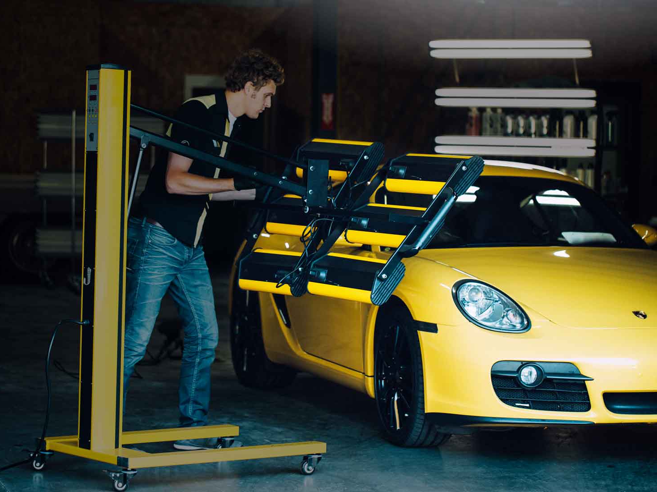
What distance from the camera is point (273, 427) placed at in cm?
591

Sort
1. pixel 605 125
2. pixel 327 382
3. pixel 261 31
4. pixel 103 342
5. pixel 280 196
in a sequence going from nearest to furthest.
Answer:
pixel 103 342
pixel 280 196
pixel 327 382
pixel 605 125
pixel 261 31

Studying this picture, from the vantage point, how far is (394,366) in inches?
215

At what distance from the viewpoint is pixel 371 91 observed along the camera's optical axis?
607 inches

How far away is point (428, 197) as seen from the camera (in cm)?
628

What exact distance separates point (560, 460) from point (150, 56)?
1268 cm

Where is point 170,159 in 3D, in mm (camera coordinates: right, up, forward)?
(-672, 370, 5045)

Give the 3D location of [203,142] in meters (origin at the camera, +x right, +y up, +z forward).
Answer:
(-0.54, 0.44, 5.10)

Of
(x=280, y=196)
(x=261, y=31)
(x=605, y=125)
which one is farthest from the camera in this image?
(x=261, y=31)

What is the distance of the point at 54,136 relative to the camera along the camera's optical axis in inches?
540

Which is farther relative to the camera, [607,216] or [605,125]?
[605,125]

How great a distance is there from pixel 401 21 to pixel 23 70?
4956mm

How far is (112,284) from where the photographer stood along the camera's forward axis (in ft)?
15.1

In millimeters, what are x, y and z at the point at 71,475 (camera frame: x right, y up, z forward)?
(-1052, -941, 4869)

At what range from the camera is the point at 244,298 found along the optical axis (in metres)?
7.12

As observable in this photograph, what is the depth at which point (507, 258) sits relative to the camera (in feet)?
18.3

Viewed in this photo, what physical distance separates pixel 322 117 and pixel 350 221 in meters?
9.49

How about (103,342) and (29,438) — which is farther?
(29,438)

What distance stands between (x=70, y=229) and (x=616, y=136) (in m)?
6.53

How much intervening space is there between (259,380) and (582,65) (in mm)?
9731

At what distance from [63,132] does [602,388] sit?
32.6ft

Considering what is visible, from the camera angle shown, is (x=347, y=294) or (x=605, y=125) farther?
(x=605, y=125)

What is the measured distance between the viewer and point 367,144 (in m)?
5.12
